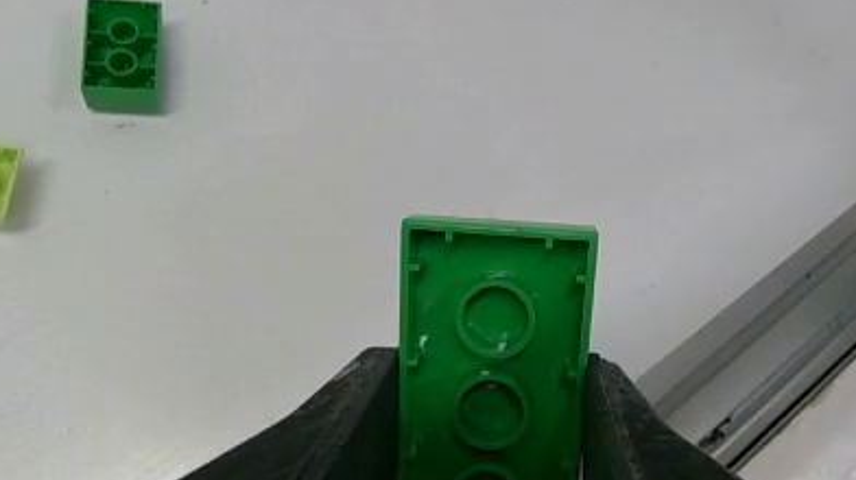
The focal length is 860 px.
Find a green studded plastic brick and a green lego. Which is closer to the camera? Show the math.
Green studded plastic brick: at (496, 293), depth ≈ 14.1 cm
Green lego: at (123, 29), depth ≈ 39.0 cm
Compare the depths: 14.1 < 39.0
Closer to the camera: green studded plastic brick
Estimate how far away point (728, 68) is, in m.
0.51
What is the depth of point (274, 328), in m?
0.39
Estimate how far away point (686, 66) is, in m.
0.50
